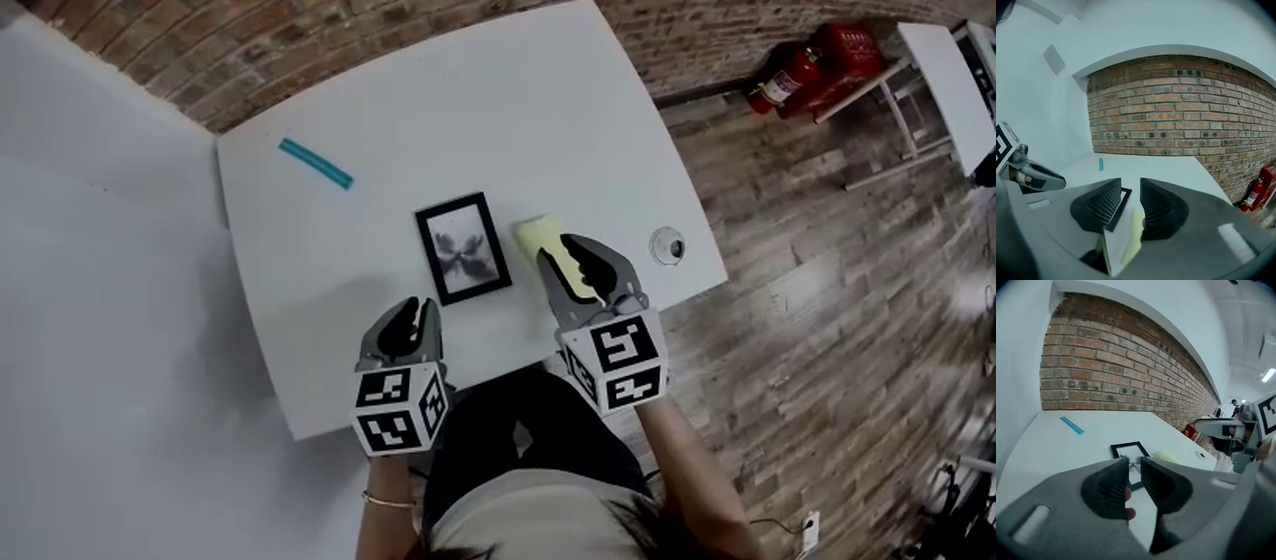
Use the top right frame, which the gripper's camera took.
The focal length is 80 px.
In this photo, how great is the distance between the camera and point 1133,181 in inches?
12.81

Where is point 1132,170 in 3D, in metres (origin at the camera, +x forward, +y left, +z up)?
(0.402, 0.020, -0.158)

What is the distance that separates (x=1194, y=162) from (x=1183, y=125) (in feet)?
0.786

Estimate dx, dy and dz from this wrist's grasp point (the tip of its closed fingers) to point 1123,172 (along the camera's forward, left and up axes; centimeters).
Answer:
(27.9, 4.5, -11.4)

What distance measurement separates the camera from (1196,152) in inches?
19.51

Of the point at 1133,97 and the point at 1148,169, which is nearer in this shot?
the point at 1148,169

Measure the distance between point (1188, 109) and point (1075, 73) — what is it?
830 millimetres

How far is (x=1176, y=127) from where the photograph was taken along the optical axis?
49.6cm

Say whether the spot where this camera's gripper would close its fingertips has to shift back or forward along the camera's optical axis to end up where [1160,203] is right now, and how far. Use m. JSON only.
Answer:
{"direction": "back", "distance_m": 0.032}

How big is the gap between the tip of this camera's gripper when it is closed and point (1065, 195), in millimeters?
75

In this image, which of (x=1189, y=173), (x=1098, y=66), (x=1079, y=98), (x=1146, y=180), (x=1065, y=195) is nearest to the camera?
(x=1065, y=195)

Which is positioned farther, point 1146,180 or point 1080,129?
point 1080,129

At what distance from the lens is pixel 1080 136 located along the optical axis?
0.548 metres

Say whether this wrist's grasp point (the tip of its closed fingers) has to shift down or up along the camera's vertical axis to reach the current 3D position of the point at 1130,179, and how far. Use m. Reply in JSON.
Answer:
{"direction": "down", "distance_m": 0.123}

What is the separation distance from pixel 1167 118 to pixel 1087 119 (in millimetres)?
620

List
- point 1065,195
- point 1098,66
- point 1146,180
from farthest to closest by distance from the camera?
point 1098,66 → point 1146,180 → point 1065,195

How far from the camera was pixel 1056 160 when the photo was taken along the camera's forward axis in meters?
0.368

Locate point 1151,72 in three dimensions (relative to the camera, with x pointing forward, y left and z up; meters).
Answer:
(0.446, -0.110, 0.445)

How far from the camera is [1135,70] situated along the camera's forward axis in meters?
0.460

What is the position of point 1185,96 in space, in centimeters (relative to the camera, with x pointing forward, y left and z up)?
(44.1, -31.6, 27.1)

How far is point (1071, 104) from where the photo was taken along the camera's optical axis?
456 millimetres

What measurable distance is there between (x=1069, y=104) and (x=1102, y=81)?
0.307 m

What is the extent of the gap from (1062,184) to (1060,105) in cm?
52.9

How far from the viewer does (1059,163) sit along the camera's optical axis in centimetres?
38.7

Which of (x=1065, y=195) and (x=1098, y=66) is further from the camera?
(x=1098, y=66)

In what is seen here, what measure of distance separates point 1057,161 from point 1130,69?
0.782 meters

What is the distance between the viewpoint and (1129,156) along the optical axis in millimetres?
584
